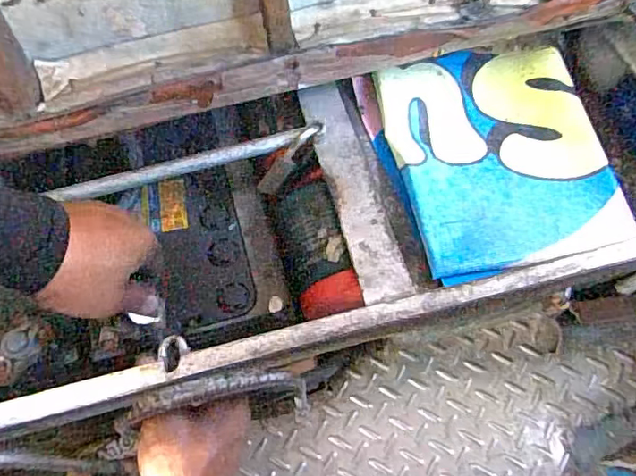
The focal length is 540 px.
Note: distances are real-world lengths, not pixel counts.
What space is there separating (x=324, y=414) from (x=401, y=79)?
0.364m

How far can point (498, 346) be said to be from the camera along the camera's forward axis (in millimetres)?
618

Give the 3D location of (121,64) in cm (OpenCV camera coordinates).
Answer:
(-16.4, -14.5, 44.8)

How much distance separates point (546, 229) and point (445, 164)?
10.6cm

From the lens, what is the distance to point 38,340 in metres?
0.430

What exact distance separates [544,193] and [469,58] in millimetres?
162

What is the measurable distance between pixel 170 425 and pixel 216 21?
31.9 cm

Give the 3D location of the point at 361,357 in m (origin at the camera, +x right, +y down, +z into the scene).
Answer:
(0.050, 0.136, 0.613)

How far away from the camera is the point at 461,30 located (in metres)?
0.465

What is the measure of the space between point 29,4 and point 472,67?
39.8 cm

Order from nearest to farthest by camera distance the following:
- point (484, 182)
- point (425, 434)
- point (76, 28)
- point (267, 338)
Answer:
1. point (267, 338)
2. point (76, 28)
3. point (484, 182)
4. point (425, 434)

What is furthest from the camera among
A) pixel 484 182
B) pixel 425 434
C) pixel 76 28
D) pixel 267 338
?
pixel 425 434

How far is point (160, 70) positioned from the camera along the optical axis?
44.4cm

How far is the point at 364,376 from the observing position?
0.605 metres

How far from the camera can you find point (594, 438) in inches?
22.37

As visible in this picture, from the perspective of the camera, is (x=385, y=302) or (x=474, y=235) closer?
(x=385, y=302)

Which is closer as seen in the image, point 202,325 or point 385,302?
point 385,302

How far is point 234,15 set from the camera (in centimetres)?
44.6

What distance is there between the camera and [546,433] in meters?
0.573

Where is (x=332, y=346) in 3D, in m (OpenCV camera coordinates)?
(0.010, 0.075, 0.374)

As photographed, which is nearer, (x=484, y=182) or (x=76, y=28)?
(x=76, y=28)

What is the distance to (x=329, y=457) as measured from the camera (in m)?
0.576

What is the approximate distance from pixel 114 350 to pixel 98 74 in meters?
0.225
